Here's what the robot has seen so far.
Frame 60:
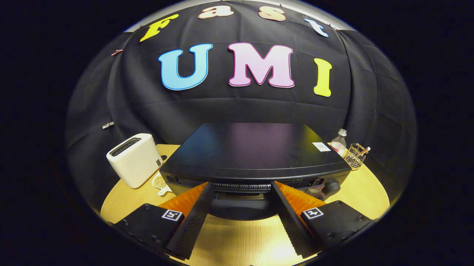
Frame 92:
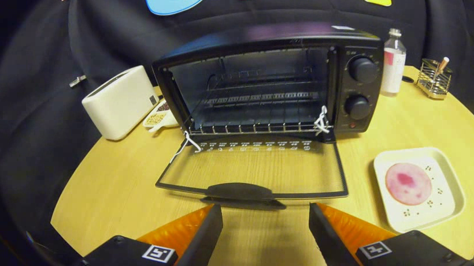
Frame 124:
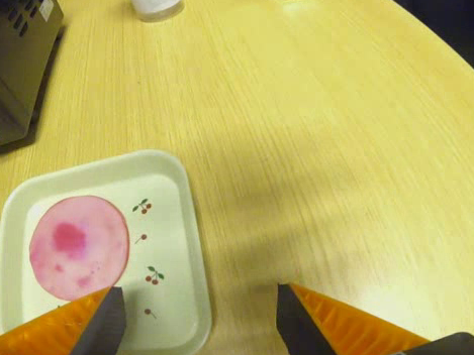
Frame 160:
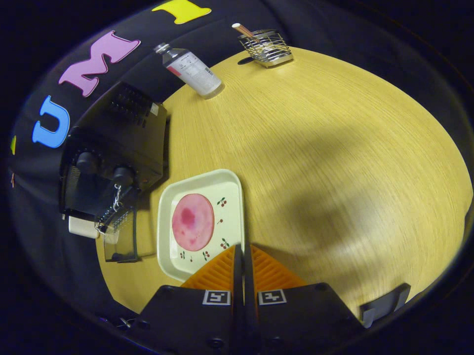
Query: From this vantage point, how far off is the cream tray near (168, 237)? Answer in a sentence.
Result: Seen from the camera, the cream tray near (168, 237) lies at a depth of 212 millimetres.
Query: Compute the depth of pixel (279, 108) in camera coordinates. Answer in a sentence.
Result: Seen from the camera, pixel (279, 108) lies at a depth of 204 millimetres.
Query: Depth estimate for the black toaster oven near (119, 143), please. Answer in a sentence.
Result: The depth at the black toaster oven near (119, 143) is 183 millimetres.
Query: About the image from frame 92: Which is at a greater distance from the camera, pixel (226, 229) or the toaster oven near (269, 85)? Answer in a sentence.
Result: Comparing pixel (226, 229) with the toaster oven near (269, 85), the object at greater depth is the toaster oven near (269, 85).
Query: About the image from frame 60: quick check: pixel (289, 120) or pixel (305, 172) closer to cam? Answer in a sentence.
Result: Of pixel (289, 120) and pixel (305, 172), the one in front from the camera's view is pixel (305, 172).
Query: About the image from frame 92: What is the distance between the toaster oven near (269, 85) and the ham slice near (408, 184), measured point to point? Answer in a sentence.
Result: The estimated distance from the ham slice near (408, 184) to the toaster oven near (269, 85) is 341 millimetres.
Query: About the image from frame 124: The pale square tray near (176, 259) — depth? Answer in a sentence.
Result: Relative to the camera, the pale square tray near (176, 259) sits at a depth of 192 millimetres.
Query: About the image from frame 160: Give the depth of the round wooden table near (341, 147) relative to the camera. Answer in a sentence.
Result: The round wooden table near (341, 147) has a depth from the camera of 141 millimetres.
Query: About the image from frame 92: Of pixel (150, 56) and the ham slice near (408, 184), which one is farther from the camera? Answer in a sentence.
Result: When the ham slice near (408, 184) and pixel (150, 56) are compared by camera distance, the farther is pixel (150, 56).
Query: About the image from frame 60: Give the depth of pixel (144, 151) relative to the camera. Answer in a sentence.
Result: The depth at pixel (144, 151) is 335 millimetres.
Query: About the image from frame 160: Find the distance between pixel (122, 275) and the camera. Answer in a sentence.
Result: The picture puts pixel (122, 275) at a depth of 281 millimetres.
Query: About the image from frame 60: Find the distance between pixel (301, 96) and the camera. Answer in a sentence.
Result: Pixel (301, 96) appears at a camera distance of 612 millimetres.
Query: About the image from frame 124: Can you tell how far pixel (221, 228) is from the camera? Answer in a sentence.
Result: The camera is separated from pixel (221, 228) by 200 millimetres.
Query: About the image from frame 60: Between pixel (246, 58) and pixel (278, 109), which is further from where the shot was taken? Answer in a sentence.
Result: Of the two, pixel (278, 109) and pixel (246, 58), the farther is pixel (278, 109).
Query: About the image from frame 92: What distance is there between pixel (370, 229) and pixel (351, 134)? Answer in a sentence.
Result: A straight line from pixel (370, 229) to pixel (351, 134) would be 253 millimetres long.
